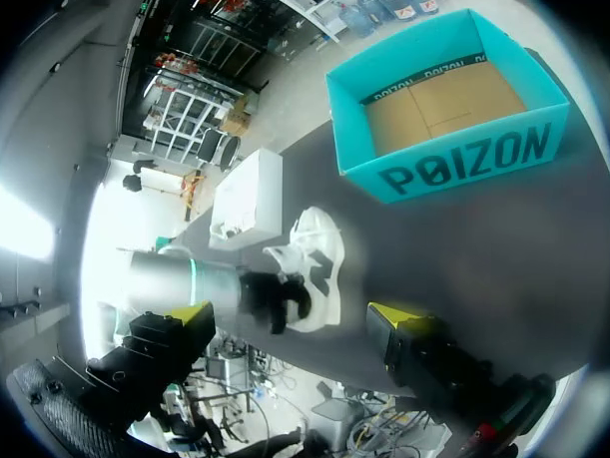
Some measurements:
### Does the point at x=299, y=400 appear closer to the camera than the point at x=442, y=241 in this picture? Answer in JSON.
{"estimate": false}

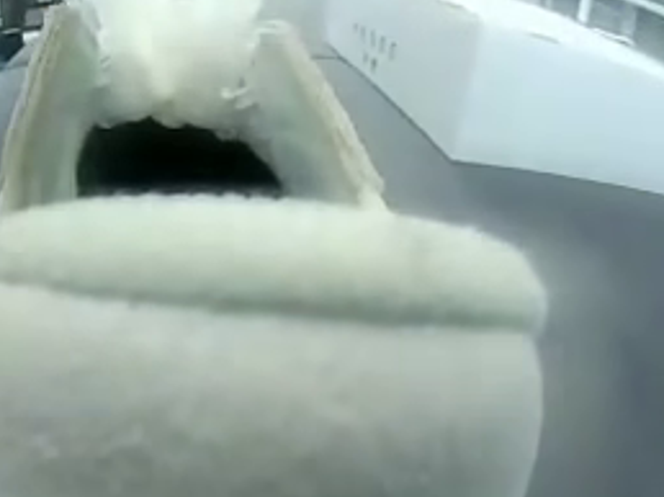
### Does the point at x=240, y=403 appear closer to the camera than the point at x=307, y=29 in this picture? Answer in JSON.
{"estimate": true}

